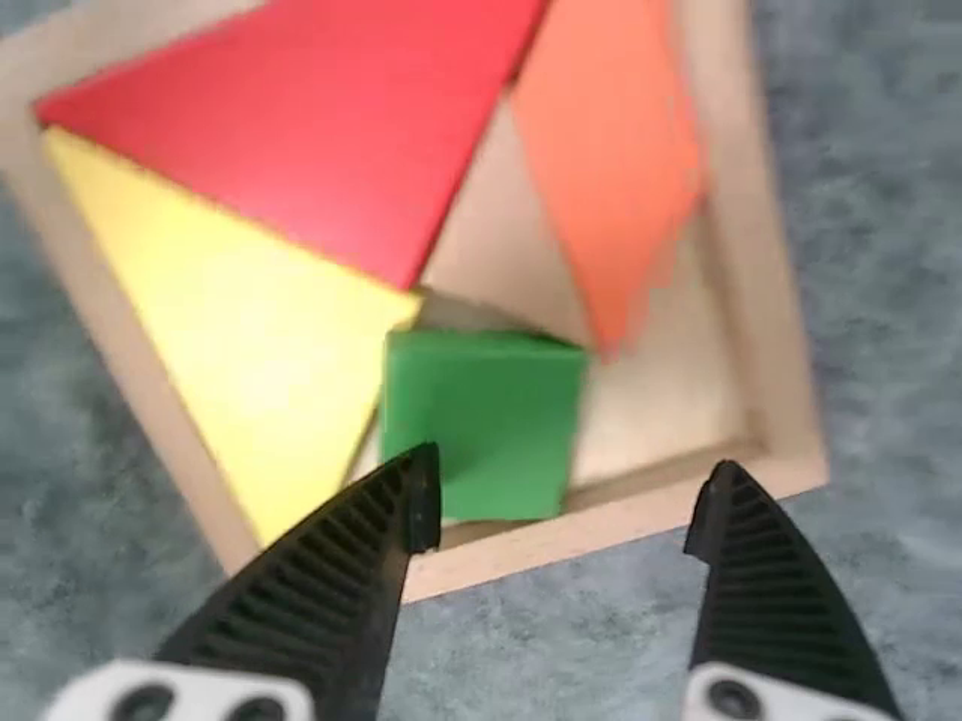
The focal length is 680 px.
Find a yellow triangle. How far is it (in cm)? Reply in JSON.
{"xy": [242, 346], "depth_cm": 12.8}
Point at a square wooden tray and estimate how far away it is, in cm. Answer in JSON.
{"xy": [782, 377], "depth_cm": 12.5}
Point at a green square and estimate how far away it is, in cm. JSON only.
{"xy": [481, 422], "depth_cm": 12.4}
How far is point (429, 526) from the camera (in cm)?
11.5
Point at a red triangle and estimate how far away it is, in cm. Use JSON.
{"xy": [332, 122], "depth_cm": 11.3}
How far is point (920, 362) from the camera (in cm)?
13.1
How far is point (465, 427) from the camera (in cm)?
12.4
